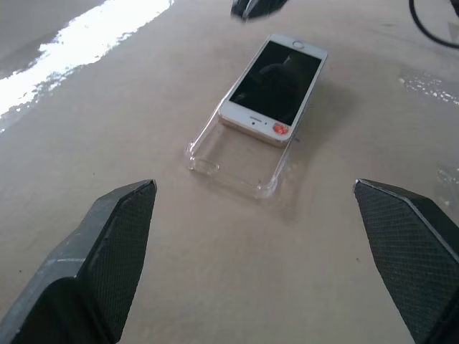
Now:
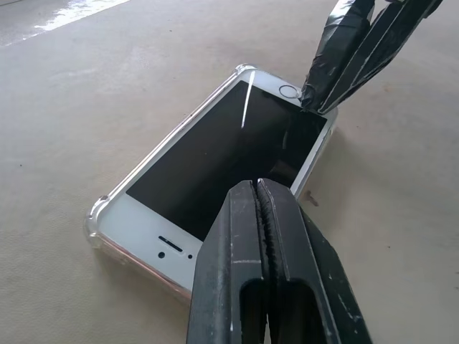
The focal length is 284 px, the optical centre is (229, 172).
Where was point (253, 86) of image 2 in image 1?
moved
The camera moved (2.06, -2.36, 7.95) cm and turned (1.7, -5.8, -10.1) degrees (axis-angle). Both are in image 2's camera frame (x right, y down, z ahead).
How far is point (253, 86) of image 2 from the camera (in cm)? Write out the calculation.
Match in image 1: it moved, so can't triangulate
Depth: about 15.3 cm
